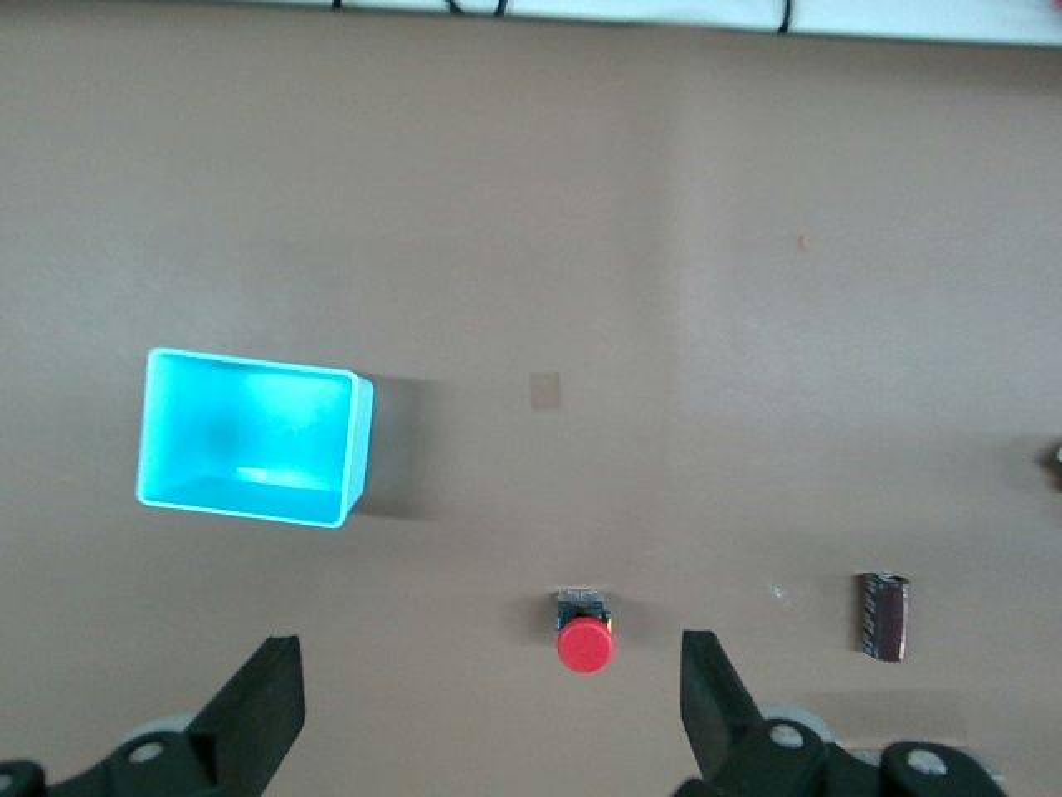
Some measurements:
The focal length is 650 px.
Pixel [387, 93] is 0 millimeters above the table.
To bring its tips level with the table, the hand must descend 341 millimeters.
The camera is 502 millimeters above the table.
